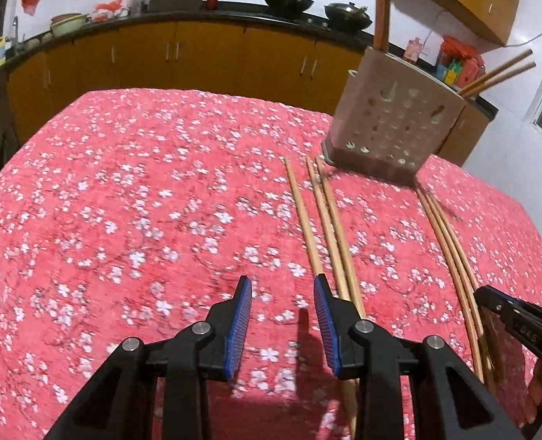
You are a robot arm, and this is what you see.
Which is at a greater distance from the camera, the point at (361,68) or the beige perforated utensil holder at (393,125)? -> The beige perforated utensil holder at (393,125).
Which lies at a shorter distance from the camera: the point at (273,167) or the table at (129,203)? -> The table at (129,203) sits closer.
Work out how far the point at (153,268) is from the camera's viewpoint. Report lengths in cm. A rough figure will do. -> 15 centimeters from the camera.
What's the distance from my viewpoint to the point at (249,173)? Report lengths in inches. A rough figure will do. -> The depth is 9 inches.
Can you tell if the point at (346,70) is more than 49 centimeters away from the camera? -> yes
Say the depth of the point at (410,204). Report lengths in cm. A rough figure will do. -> Roughly 26 centimeters from the viewpoint.
